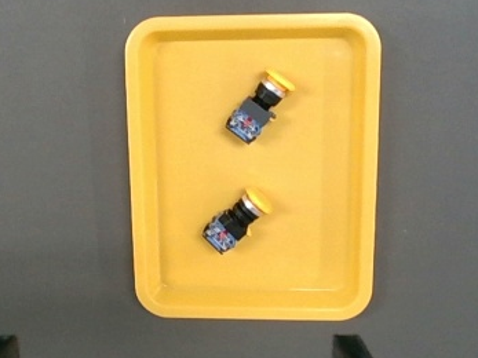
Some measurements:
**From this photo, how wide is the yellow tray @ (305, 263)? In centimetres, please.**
roughly 26.2 cm

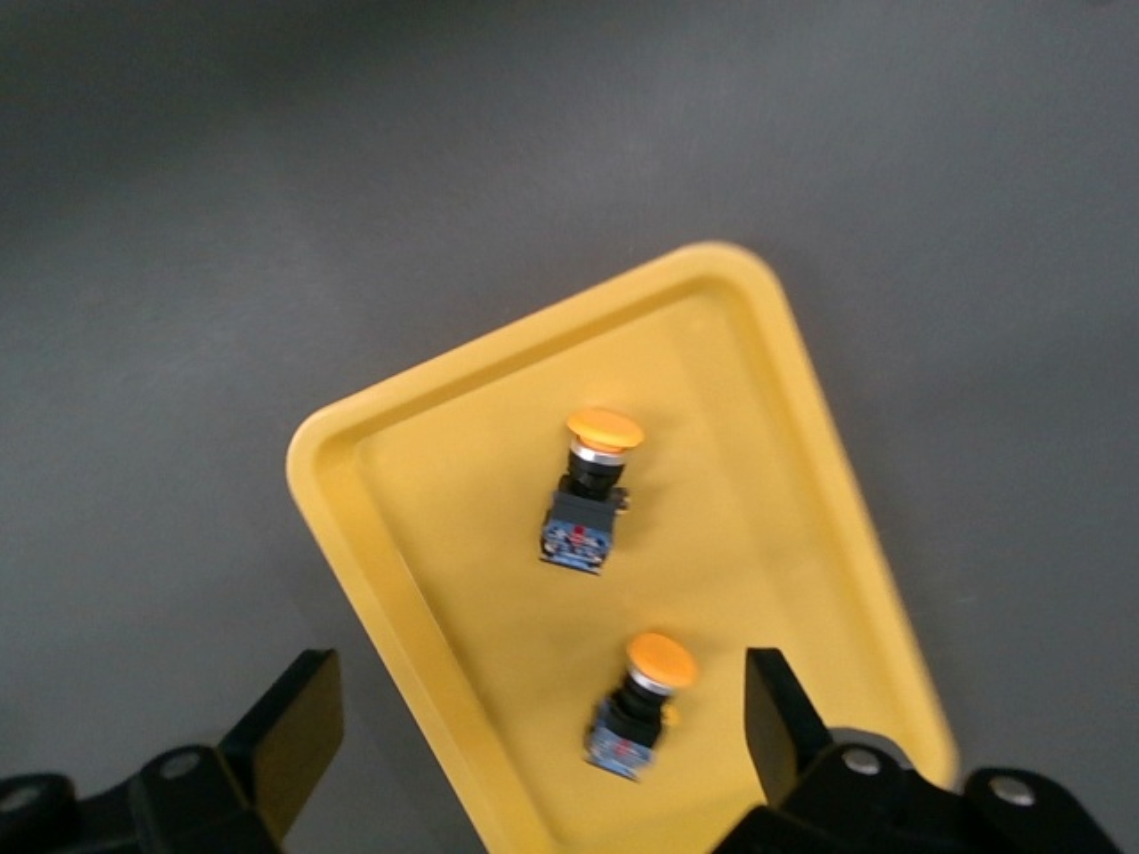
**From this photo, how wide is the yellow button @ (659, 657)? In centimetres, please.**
roughly 3.7 cm

